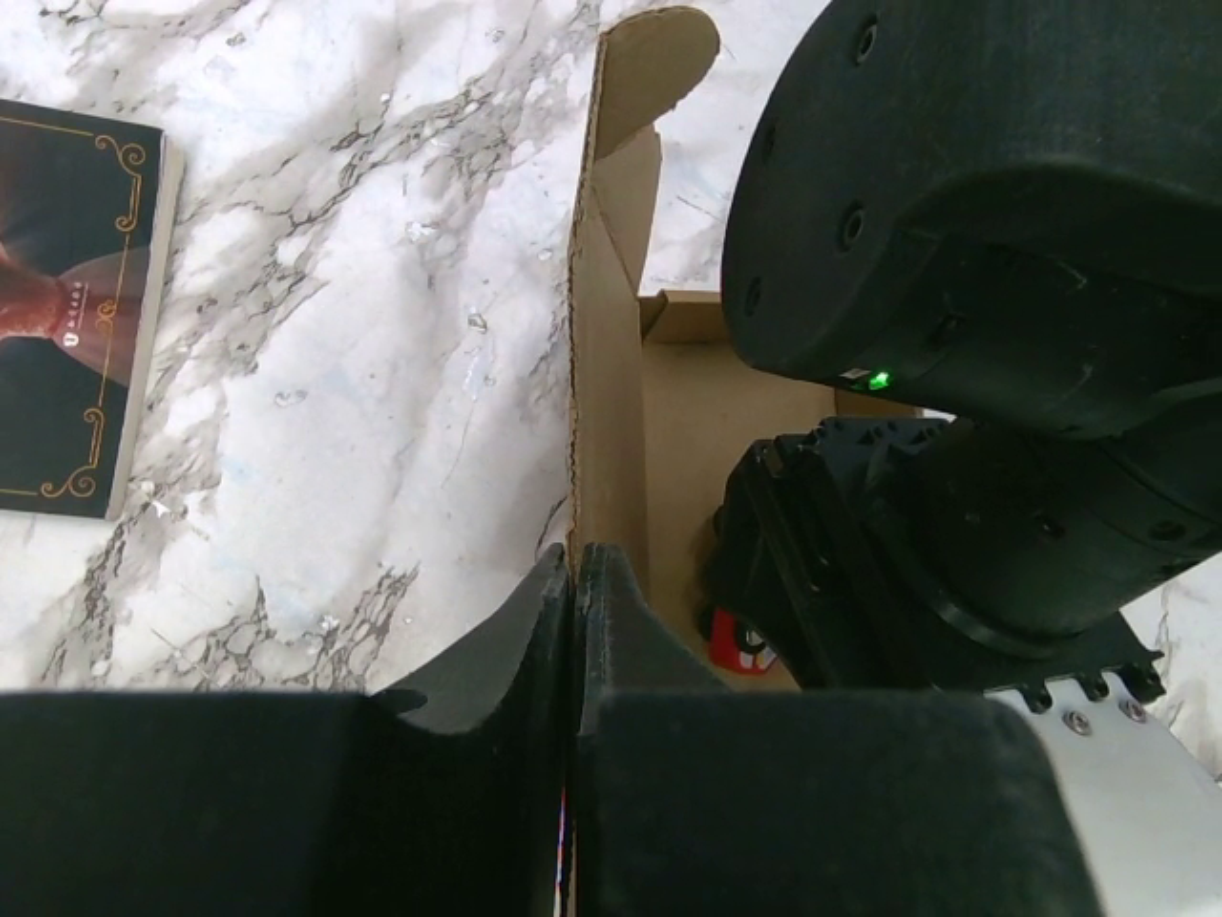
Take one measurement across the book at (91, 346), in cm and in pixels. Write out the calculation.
Real size ≈ 14.5 cm
Endpoints: (91, 117), (91, 516)
Size in the image = 516 − 117 = 399 px
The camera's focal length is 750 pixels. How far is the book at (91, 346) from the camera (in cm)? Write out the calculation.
Depth = focal length × real size / size in the image = 750 × 14.5 / 399 = 27.3 cm
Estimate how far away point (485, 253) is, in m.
0.31
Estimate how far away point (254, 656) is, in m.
0.28
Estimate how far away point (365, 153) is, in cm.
30.8
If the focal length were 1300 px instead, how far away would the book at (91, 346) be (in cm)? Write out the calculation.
Depth = focal length × real size / size in the image = 1300 × 14.5 / 399 = 47.2 cm
